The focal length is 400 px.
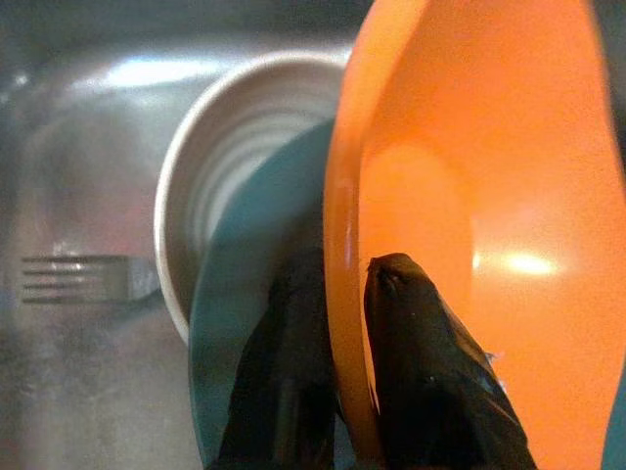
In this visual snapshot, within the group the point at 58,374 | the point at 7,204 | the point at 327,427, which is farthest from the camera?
the point at 7,204

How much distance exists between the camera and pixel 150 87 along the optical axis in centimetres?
25.3

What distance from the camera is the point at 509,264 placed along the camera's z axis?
175 mm

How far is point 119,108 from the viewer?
0.244 metres

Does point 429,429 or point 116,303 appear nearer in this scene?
point 429,429

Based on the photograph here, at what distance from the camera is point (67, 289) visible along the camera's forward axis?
186mm

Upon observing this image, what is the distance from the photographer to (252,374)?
0.201 feet

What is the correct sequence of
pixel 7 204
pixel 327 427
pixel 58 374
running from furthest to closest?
1. pixel 7 204
2. pixel 58 374
3. pixel 327 427

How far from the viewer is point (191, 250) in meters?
0.153

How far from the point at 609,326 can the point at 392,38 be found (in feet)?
0.587

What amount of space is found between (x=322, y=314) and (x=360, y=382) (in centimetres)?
1.3

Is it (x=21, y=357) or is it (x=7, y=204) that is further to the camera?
(x=7, y=204)

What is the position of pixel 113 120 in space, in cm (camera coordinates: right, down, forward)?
(-12.2, -7.0, 23.9)

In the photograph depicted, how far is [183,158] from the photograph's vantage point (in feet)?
0.546

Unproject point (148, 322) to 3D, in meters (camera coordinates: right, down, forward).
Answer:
(-0.076, 0.040, 0.180)

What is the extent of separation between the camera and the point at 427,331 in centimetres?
6.6

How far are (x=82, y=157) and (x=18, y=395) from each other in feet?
0.419

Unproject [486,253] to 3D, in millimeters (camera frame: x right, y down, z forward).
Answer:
(75, 8, 173)

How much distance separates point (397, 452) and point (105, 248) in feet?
0.580

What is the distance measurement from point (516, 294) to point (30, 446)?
0.699 feet

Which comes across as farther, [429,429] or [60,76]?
[60,76]

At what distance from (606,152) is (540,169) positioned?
0.027m

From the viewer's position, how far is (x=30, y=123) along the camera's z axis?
220 millimetres
